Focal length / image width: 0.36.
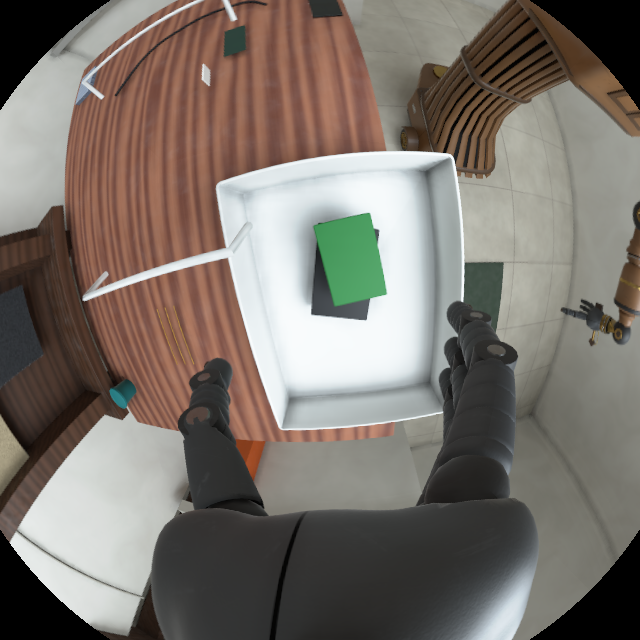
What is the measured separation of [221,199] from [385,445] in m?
1.559

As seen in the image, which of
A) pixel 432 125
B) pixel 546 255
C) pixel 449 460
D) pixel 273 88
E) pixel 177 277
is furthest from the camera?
pixel 546 255

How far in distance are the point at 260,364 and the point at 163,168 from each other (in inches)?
19.23

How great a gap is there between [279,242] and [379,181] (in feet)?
0.714

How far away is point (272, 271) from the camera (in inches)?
16.94

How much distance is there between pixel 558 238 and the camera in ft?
3.030

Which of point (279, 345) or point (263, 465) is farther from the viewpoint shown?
point (263, 465)

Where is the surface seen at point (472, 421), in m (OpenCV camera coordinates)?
(0.035, 0.023, 0.042)

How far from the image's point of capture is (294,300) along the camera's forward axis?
45.0cm

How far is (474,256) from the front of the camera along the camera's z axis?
1.066 metres

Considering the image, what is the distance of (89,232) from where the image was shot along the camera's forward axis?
0.408 metres

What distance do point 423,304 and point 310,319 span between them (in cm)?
23.3

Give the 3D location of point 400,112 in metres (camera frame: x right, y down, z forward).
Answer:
(0.420, -1.083, 0.804)

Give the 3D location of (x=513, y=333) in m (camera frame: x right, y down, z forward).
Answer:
(1.358, 0.095, 1.216)

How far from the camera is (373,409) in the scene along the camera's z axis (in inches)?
18.25

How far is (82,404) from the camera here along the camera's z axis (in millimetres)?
459

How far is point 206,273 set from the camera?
0.444 meters

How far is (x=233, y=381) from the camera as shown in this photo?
0.546m

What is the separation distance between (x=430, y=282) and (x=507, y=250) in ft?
3.771

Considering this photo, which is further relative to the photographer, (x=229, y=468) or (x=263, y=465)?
(x=263, y=465)

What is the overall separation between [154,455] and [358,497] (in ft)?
3.934

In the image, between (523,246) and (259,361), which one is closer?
(259,361)

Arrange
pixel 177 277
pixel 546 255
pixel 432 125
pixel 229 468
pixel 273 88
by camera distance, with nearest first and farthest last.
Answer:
pixel 229 468
pixel 273 88
pixel 177 277
pixel 432 125
pixel 546 255
